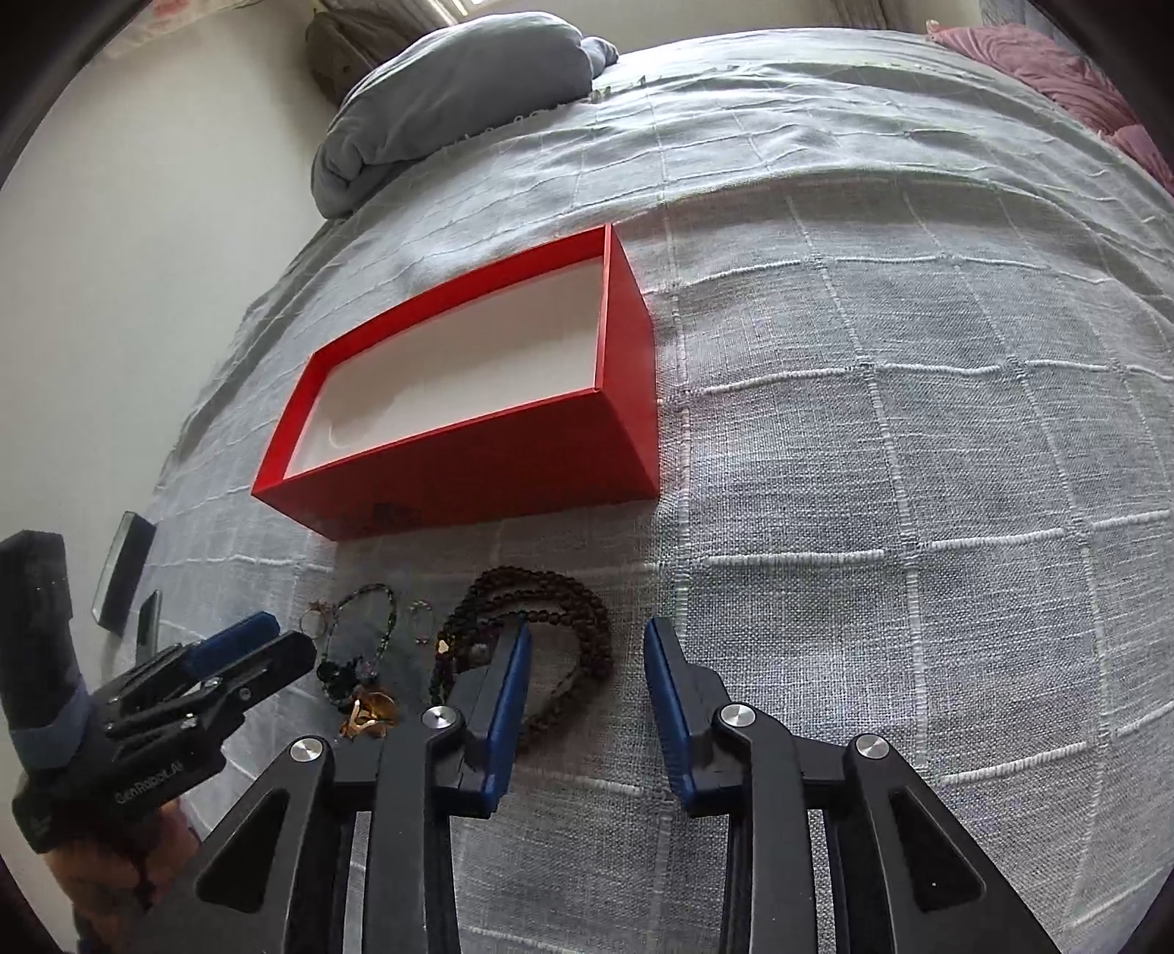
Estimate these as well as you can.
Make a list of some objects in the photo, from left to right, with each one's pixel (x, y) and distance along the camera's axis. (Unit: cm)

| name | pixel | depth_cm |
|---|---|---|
| dark beaded bracelet | [340, 682] | 16.8 |
| gold jewelry piece | [372, 712] | 15.7 |
| dark beaded bracelet | [467, 637] | 15.7 |
| red box | [523, 383] | 14.9 |

